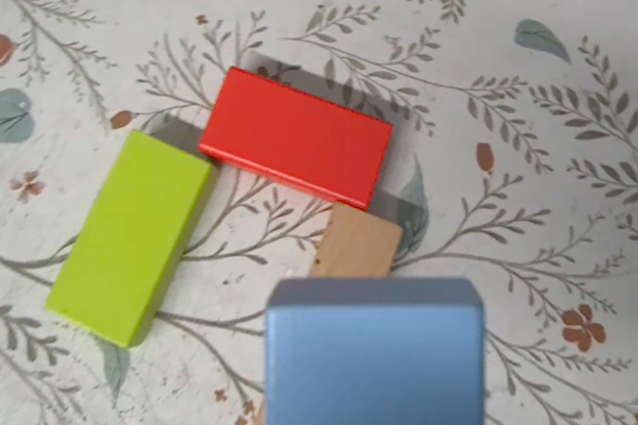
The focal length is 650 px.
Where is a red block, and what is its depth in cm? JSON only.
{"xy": [293, 137], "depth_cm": 21.8}
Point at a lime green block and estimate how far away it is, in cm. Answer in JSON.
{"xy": [107, 290], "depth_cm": 20.5}
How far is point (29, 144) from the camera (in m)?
0.23
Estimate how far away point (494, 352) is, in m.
0.22
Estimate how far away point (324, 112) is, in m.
0.22
